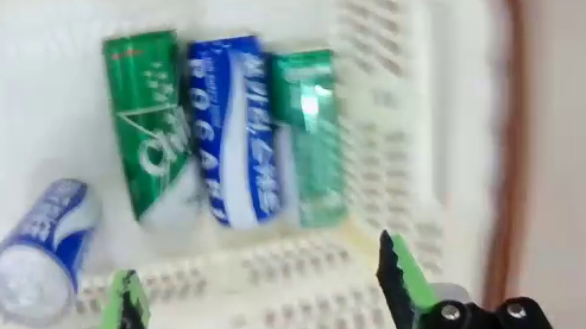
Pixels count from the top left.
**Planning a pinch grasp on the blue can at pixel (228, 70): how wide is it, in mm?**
52 mm

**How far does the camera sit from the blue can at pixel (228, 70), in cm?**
26.9 cm

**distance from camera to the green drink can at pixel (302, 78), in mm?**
298 mm

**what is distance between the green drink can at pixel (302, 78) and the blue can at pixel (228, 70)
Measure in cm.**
5.6 cm

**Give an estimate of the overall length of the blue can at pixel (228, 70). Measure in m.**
0.131 m

